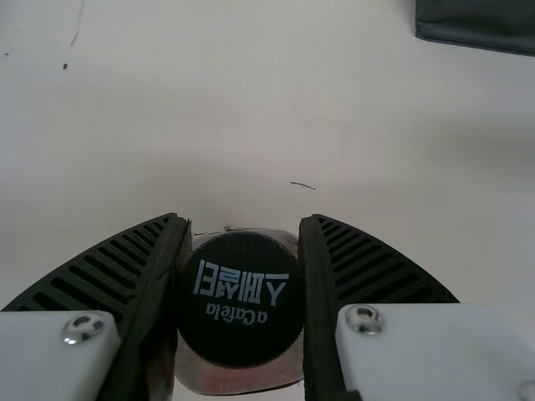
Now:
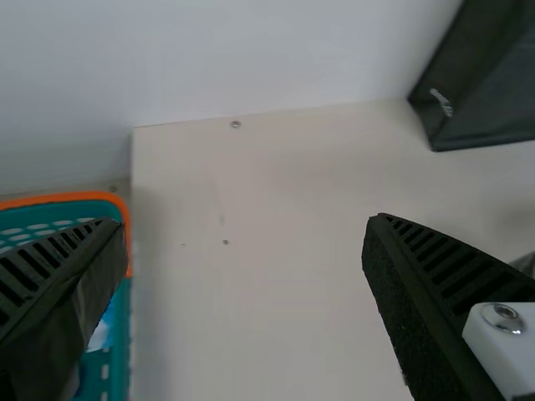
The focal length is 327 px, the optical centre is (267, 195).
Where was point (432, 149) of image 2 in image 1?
[416, 35]
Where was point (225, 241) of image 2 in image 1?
[64, 66]
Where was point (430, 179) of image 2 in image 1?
[395, 68]
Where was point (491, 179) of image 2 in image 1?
[488, 92]
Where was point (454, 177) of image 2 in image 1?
[433, 75]
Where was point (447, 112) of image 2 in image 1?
out of view
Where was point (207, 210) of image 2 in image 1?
[61, 23]
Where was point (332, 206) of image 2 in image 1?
[234, 63]
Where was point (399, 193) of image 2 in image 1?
[341, 73]
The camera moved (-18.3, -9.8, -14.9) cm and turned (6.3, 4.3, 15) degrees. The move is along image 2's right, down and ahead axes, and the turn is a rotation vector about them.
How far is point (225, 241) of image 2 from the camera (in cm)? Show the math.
In image 1: (64, 66)
Lens distortion: small
Corrected for the turn = (64, 66) rotated by (-6.3, -4.3, -15) degrees = (12, 160)
Disparity in x = 12 − 225 = -213 px
Pixels from centre = 12 − 267 = -255 px
Depth = (focal length × move right − pixels from centre × move ahead) / disparity = (327 × (-18.3) − (-255) × (-14.9)) / (-213) = (-5984.1 − 3799.5) / (-213) = -9783.6 / (-213) = 45.9 cm
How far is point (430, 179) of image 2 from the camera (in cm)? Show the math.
In image 1: (395, 68)
Lens distortion: small
Corrected for the turn = (395, 68) rotated by (-6.3, -4.3, -15) degrees = (333, 86)
Disparity in x = 333 − 430 = -97 px
Pixels from centre = 333 − 267 = 66 px
Depth = (focal length × move right − pixels from centre × move ahead) / disparity = (327 × (-18.3) − 66 × (-14.9)) / (-97) = (-5984.1 − (-983.4)) / (-97) = -5000.7 / (-97) = 51.6 cm
